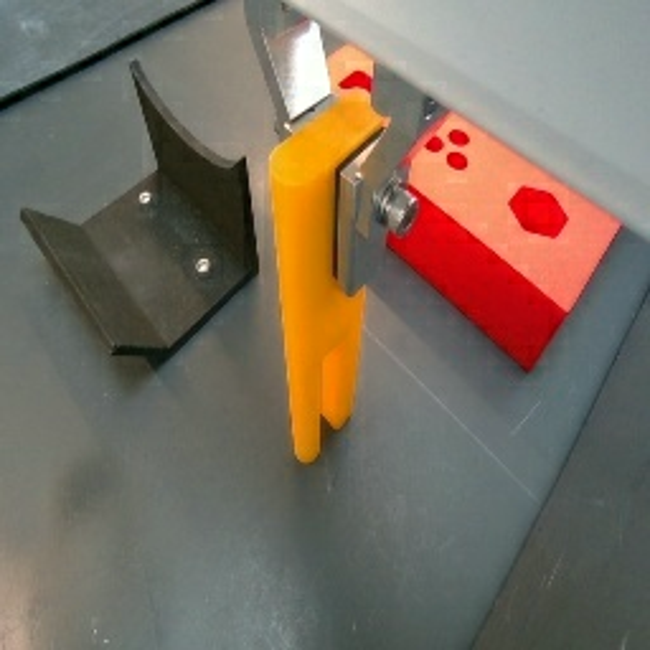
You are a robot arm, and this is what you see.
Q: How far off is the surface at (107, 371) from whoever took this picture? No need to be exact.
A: ~253 mm
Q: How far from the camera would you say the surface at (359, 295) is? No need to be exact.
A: ~171 mm
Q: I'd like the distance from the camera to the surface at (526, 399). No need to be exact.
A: ~246 mm
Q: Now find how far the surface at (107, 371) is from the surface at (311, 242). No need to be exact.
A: ~187 mm
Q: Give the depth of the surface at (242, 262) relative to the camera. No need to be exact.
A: ~283 mm
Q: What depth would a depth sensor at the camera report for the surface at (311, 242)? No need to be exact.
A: ~127 mm
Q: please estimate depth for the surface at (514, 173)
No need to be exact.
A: ~264 mm
